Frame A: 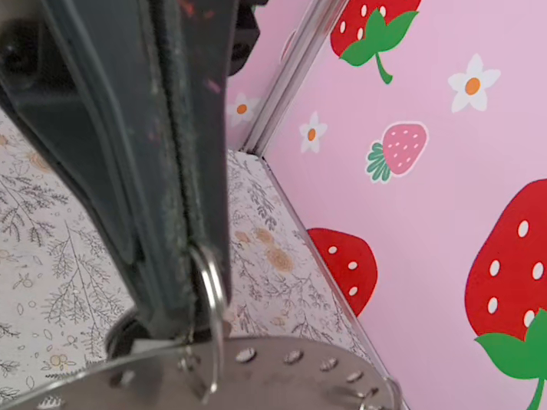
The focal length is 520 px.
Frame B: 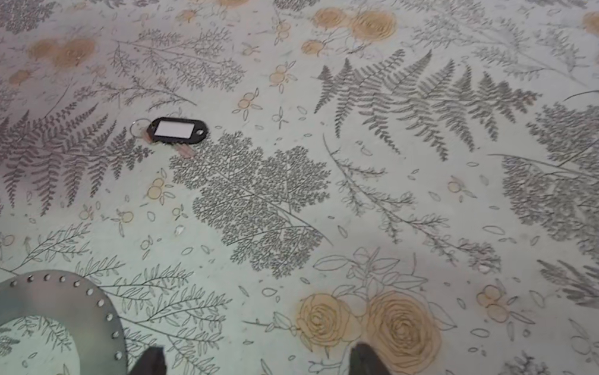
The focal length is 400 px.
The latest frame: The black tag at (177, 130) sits 0.305 meters from the camera.
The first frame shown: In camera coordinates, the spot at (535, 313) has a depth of 0.516 meters.
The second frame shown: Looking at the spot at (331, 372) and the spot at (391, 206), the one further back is the spot at (391, 206).
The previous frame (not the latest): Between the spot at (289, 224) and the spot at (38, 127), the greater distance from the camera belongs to the spot at (289, 224).
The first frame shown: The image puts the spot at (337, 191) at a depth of 0.752 meters.
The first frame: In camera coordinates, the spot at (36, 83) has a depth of 0.112 meters.
